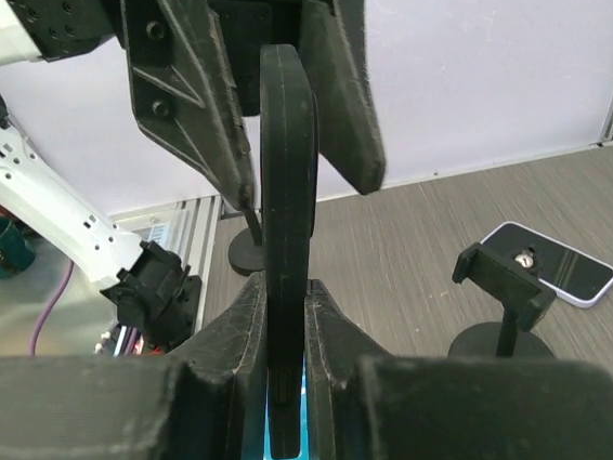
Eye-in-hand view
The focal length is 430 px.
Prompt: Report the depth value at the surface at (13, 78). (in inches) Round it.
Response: The photo places the surface at (13, 78) at a depth of 25 in.

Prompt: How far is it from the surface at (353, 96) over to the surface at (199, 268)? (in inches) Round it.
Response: The 3D distance between the surface at (353, 96) and the surface at (199, 268) comes to 22 in.

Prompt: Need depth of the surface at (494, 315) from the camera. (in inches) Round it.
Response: Judging by eye, the surface at (494, 315) is 20 in from the camera.

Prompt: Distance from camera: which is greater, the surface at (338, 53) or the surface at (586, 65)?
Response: Checking the surface at (338, 53) against the surface at (586, 65), the farther from the camera turns out to be the surface at (586, 65).

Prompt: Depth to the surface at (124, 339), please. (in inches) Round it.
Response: The surface at (124, 339) is at a depth of 24 in.

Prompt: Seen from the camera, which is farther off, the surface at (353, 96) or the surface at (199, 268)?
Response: Out of the surface at (353, 96) and the surface at (199, 268), the one further from the camera is the surface at (199, 268).

